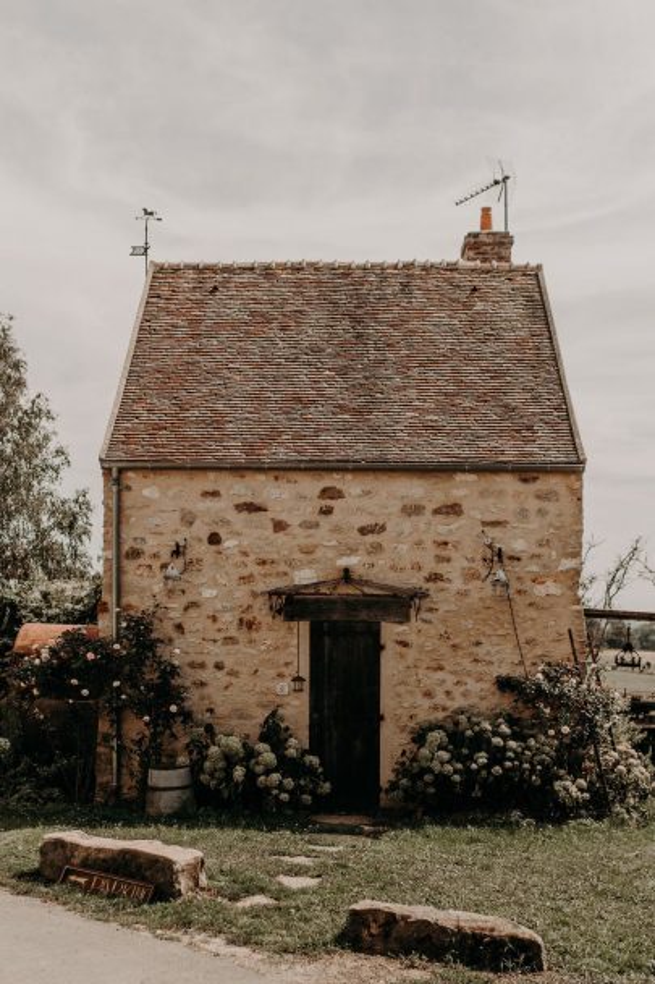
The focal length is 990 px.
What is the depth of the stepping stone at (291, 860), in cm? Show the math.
Edge pixels: (273, 858), (315, 863)
Actual size ≈ 35.9 cm
Apparent size = √((315 − 273)² + (863 − 858)²) = 42 px
Depth = focal length × actual size / apparent size = 990 × 35.9 / 42 = 846.2 cm
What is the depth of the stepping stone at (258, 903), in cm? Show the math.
Edge pixels: (234, 905), (277, 901)
Actual size ≈ 30.1 cm
Apparent size = √((277 − 234)² + (905 − 901)²) = 43 px
Depth = focal length × actual size / apparent size = 990 × 30.1 / 43 = 693.0 cm
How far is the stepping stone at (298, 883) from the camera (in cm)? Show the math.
Edge pixels: (276, 879), (321, 882)
Actual size ≈ 34.5 cm
Apparent size = √((321 − 276)² + (882 − 879)²) = 45 px
Depth = focal length × actual size / apparent size = 990 × 34.5 / 45 = 759.0 cm
